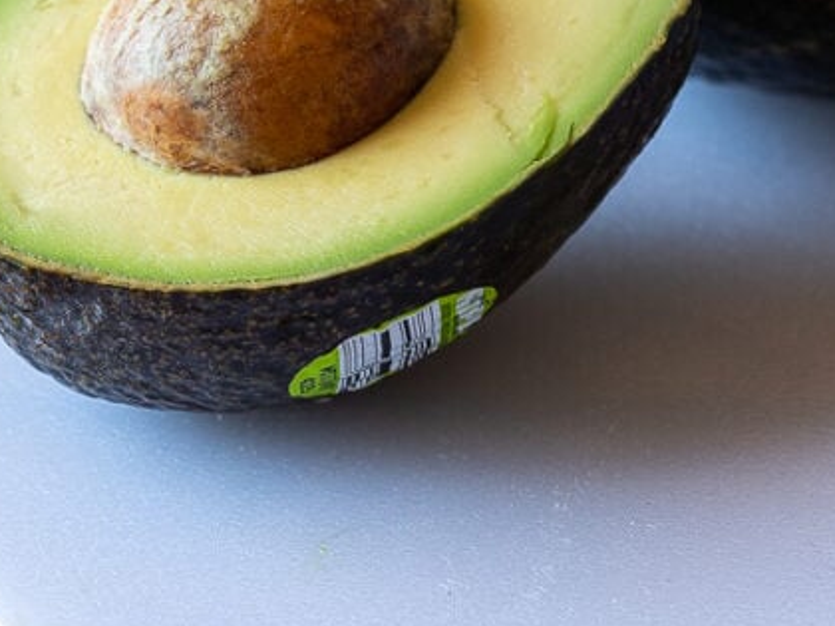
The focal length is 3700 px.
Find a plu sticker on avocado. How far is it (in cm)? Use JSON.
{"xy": [392, 344], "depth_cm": 37.6}
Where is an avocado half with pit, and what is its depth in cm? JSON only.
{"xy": [370, 156], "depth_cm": 37.5}
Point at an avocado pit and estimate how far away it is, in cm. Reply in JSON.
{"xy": [267, 36], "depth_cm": 38.1}
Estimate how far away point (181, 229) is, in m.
0.37
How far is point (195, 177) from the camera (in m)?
0.38
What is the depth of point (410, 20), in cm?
38.3
